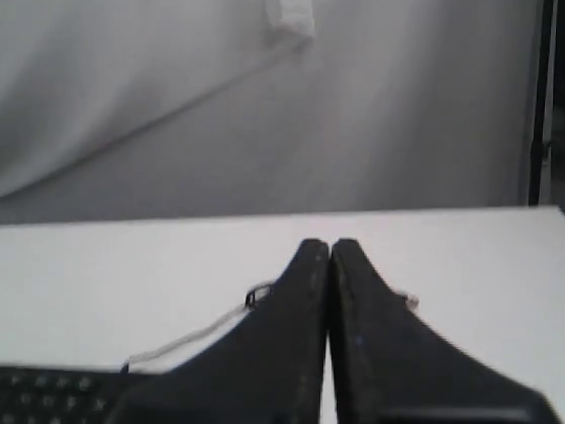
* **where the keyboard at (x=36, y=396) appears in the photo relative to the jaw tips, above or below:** below
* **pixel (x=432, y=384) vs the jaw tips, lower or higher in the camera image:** lower
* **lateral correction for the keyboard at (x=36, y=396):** left
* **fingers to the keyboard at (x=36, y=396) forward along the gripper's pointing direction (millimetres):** 201
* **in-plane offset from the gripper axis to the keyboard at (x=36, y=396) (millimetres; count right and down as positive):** -220, 231
